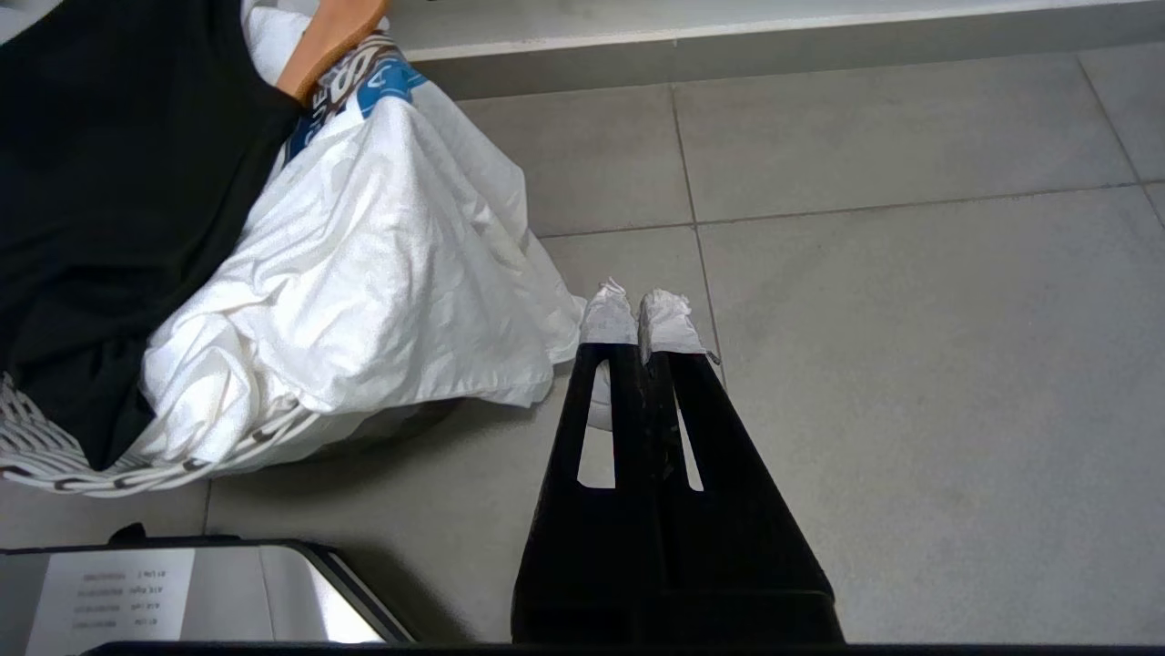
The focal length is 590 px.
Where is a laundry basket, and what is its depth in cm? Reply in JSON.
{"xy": [42, 458], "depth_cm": 38.2}
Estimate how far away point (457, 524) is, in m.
0.665
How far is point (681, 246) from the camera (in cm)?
78.2
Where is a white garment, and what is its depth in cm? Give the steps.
Pixel: (386, 302)
Edge pixels: (314, 134), (364, 413)
Span in the image = √((364 - 314)² + (413 - 134)²) = 283 px
Physical span ≈ 18.0 cm
Depth = focal length × physical span / span in the image = 590 × 18.0 / 283 = 37.5 cm
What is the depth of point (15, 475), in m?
0.362
